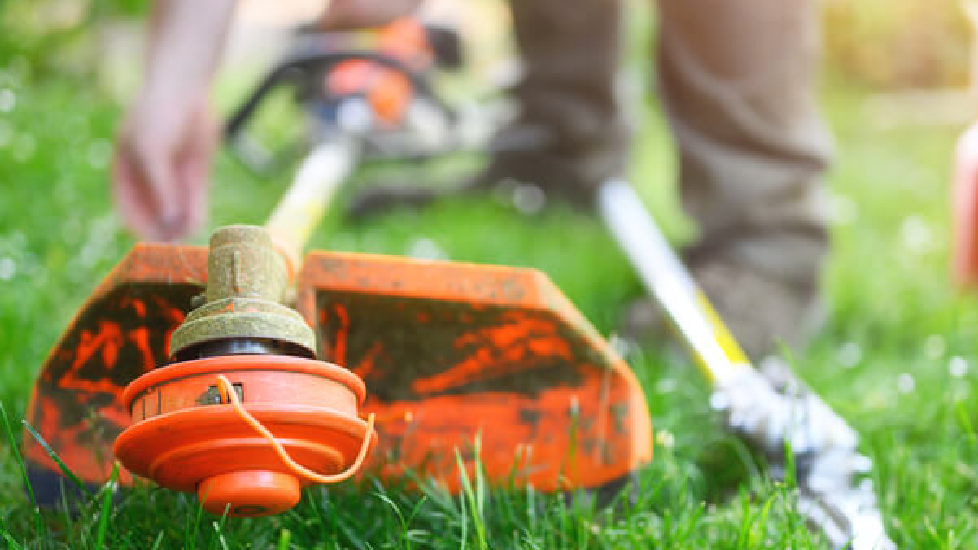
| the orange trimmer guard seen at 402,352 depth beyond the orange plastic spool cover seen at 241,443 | 157 mm. |
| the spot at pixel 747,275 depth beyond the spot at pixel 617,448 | 357 mm. |
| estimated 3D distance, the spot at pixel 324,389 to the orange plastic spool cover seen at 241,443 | 46 mm. |
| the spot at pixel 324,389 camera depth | 691 mm. |
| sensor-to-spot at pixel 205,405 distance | 669 mm. |
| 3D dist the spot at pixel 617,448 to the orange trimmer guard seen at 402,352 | 127 mm. |
